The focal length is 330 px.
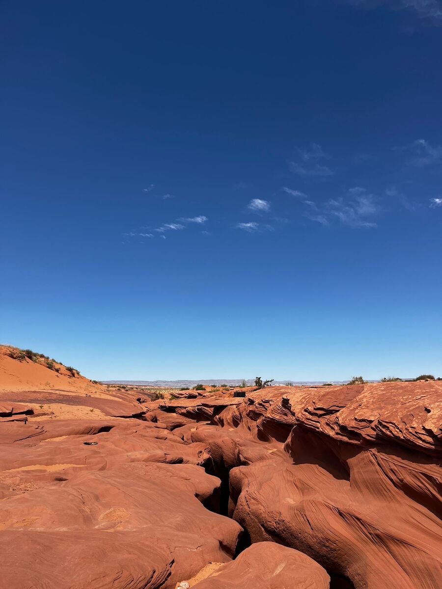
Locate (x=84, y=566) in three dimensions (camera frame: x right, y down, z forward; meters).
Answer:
(-2.07, 4.12, 5.02)

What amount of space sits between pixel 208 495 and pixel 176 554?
4750 mm

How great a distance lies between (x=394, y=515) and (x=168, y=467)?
708 cm

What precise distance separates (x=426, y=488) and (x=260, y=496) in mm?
4657

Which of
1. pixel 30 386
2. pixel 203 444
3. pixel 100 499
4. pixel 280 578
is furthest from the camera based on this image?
pixel 30 386

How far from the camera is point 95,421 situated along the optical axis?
19.9 m

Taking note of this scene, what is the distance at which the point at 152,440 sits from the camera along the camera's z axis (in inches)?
587

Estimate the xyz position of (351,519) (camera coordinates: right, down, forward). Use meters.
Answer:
(2.86, 4.94, 7.26)

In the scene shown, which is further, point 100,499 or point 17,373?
point 17,373

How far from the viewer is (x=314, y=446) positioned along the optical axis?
10.7 meters

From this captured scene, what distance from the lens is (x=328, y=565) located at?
24.1 feet

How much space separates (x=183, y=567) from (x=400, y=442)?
4.94 metres

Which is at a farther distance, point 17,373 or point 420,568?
point 17,373

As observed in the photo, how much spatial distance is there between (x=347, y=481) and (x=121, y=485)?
239 inches

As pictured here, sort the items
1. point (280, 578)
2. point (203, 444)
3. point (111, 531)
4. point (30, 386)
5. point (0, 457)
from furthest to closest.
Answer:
point (30, 386) → point (203, 444) → point (0, 457) → point (111, 531) → point (280, 578)

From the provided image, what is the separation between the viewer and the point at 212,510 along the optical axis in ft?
38.2

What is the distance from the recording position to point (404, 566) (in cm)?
619

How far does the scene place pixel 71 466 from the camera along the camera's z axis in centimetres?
1145

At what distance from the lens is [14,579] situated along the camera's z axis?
4406mm

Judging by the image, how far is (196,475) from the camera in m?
11.2

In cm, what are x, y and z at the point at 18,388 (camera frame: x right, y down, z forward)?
(-2207, 1024, 3603)

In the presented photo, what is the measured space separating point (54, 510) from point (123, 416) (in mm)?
20438

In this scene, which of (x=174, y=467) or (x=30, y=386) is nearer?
(x=174, y=467)
